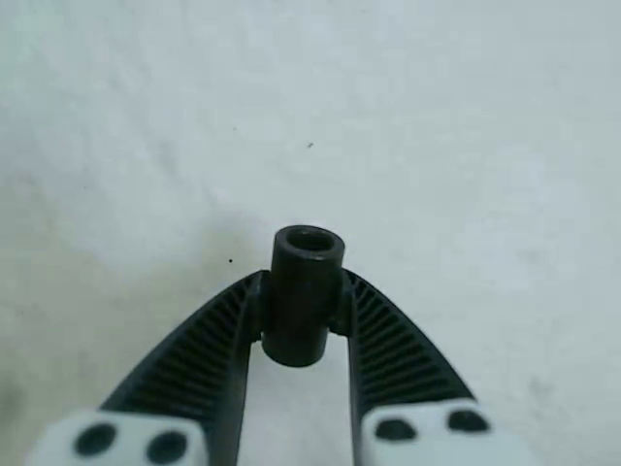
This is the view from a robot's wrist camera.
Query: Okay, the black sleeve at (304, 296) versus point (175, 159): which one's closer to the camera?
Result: The black sleeve at (304, 296)
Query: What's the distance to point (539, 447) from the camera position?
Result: Approximately 162 mm
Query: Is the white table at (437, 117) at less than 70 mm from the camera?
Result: No
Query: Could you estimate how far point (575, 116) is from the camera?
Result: Approximately 163 mm
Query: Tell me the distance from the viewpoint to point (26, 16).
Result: Approximately 161 mm
